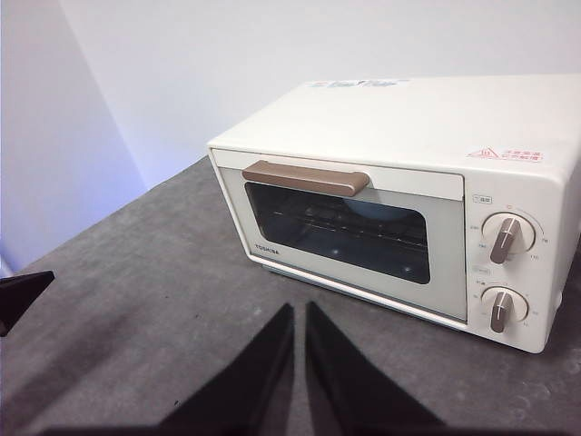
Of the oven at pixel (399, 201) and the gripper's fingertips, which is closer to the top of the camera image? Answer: The oven at pixel (399, 201) is nearer the top of the camera image than the gripper's fingertips.
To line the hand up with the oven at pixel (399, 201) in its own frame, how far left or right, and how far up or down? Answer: Move 8.7 cm to the right and 4.3 cm down.
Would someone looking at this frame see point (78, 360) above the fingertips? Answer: Nope.
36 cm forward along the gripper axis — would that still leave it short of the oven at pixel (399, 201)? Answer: Nope
